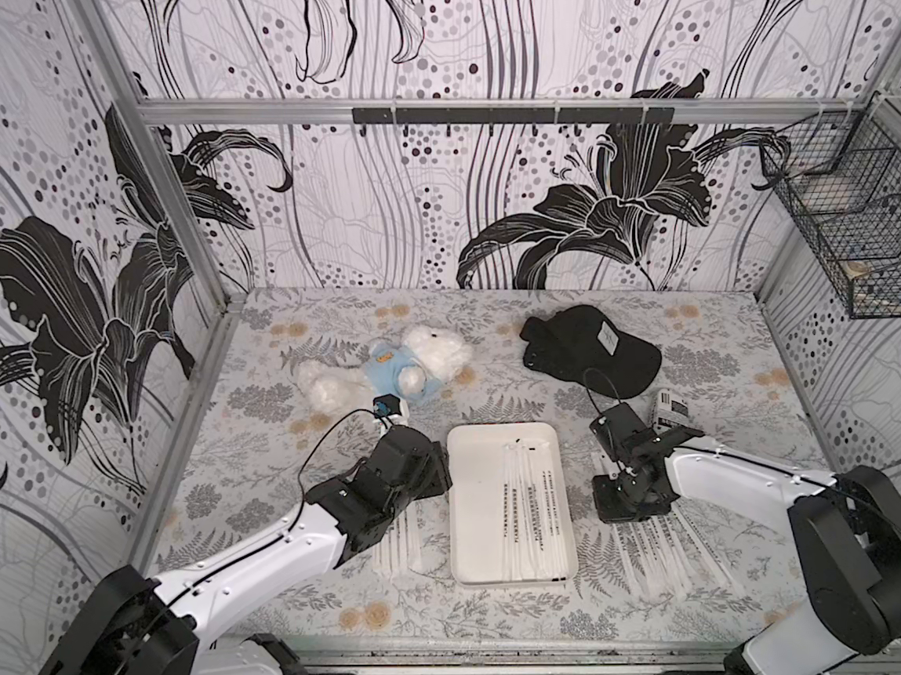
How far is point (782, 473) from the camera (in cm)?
53.8
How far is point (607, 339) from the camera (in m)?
1.083
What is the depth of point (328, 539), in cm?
56.5
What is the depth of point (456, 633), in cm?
81.5
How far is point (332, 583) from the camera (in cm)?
86.0
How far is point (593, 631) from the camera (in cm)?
81.2
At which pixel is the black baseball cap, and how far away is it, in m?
(581, 345), 1.074 m
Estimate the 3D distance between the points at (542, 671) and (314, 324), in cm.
76.7
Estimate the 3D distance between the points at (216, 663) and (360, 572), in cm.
33.0
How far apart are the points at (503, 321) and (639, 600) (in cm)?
58.5
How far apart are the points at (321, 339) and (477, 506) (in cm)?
48.1
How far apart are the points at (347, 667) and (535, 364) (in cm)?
60.0
